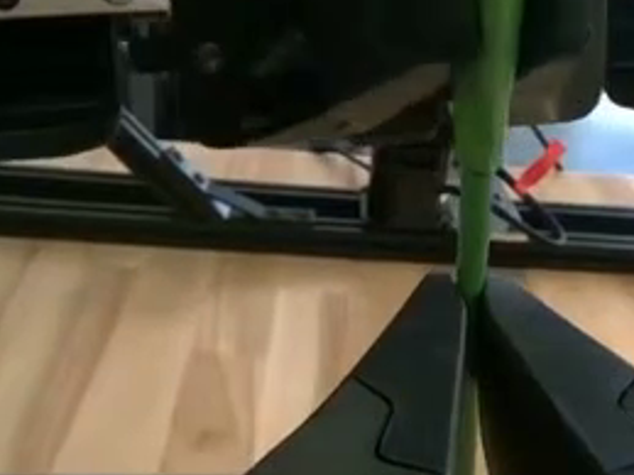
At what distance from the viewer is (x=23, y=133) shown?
15.7 cm

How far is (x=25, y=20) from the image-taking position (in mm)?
157

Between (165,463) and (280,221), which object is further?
(280,221)

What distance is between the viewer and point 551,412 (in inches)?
2.70

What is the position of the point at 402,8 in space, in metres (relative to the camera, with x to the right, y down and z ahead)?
(0.010, -0.026, 0.088)

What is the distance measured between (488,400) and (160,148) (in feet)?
1.51

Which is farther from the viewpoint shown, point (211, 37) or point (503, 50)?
point (211, 37)

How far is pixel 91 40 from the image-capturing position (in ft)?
0.53

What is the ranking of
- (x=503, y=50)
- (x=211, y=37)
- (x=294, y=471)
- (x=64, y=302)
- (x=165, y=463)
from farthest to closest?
(x=64, y=302), (x=165, y=463), (x=211, y=37), (x=503, y=50), (x=294, y=471)

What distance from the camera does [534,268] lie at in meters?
0.55

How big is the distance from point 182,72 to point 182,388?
30.4 cm

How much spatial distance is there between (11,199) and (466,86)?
528 millimetres

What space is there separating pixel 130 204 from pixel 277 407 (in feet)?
0.71

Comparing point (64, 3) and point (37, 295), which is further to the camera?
point (37, 295)

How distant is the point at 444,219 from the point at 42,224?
268mm

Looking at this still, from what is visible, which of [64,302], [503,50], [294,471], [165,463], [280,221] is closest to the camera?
[294,471]

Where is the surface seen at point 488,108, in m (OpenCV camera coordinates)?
(0.019, -0.015, 0.088)

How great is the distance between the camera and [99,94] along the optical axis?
16.5 cm

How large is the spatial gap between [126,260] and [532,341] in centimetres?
47.4

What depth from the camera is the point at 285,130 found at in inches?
5.34

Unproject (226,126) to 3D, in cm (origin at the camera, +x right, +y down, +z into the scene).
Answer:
(-1.6, -2.0, 14.4)

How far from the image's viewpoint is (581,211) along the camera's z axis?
0.60m

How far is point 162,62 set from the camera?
0.530ft
